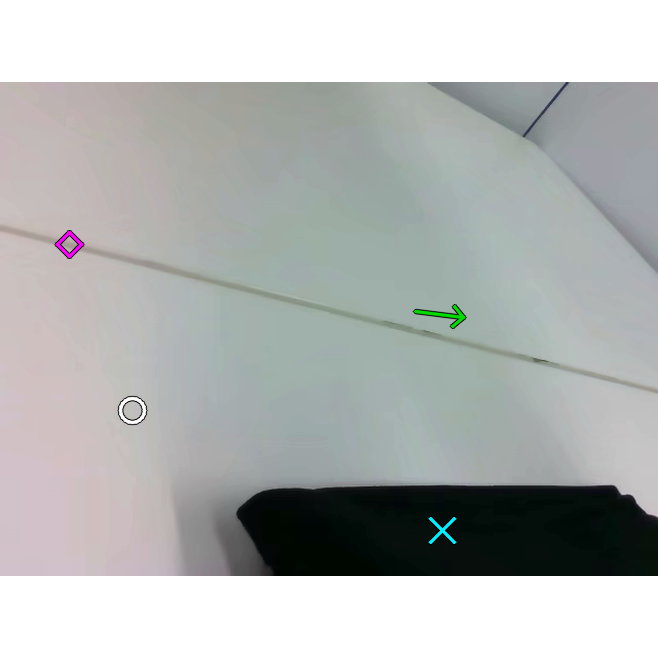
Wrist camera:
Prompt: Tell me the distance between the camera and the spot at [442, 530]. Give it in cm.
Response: Approx. 25.2 cm

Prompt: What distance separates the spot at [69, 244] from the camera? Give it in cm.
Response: Approx. 26.2 cm

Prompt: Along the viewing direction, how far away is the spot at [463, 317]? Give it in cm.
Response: Approx. 41.8 cm

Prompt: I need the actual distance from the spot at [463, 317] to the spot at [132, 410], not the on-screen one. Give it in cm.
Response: Approx. 25.9 cm

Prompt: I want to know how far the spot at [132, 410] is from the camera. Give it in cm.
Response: Approx. 21.9 cm

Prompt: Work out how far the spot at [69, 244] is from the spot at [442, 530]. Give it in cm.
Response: Approx. 19.2 cm

